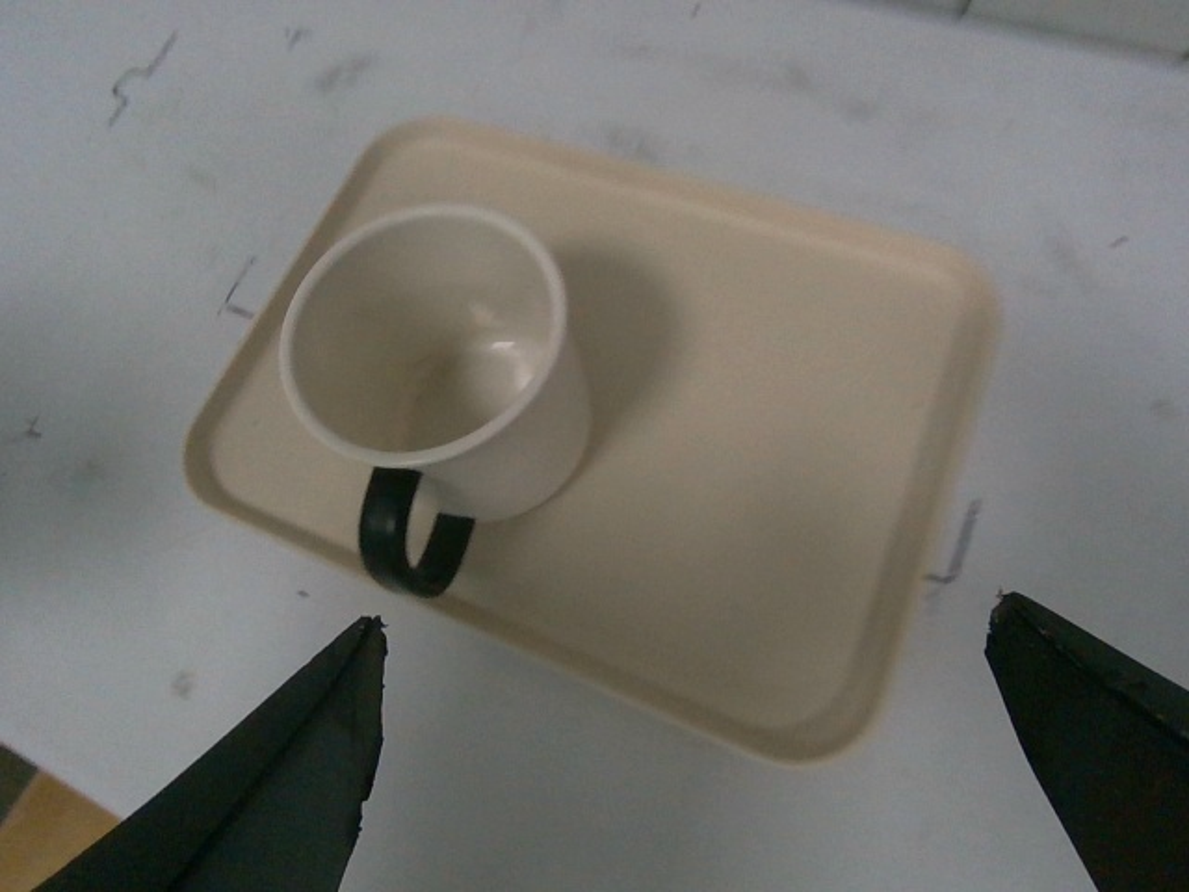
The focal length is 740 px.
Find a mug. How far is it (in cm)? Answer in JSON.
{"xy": [431, 367], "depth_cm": 32.2}
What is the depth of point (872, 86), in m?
0.36
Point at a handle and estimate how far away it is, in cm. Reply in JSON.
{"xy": [385, 511], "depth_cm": 23.2}
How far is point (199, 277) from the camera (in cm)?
36.9
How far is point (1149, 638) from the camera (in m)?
0.26
